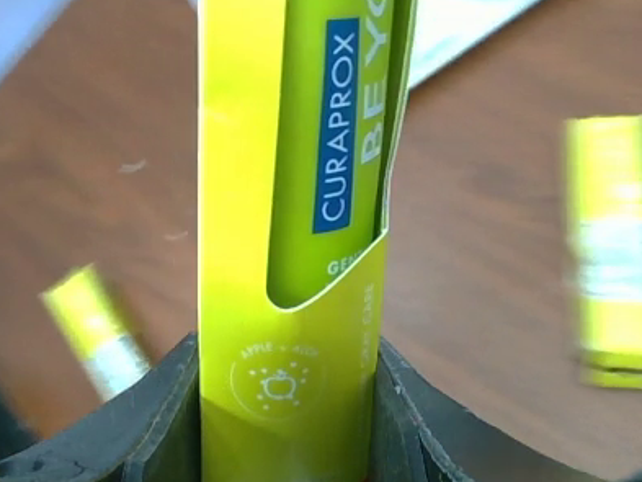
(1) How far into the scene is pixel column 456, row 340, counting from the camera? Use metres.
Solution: The camera is 0.437 metres from pixel column 456, row 340.
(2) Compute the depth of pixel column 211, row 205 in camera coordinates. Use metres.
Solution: 0.100 metres.
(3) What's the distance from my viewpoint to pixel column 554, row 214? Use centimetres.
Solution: It's roughly 45.1 centimetres from the lens.
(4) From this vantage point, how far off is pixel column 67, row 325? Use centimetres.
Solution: Roughly 47.9 centimetres.
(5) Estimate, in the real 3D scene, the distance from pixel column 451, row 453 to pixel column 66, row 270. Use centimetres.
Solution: roughly 52.5 centimetres
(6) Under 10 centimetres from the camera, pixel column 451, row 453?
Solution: yes
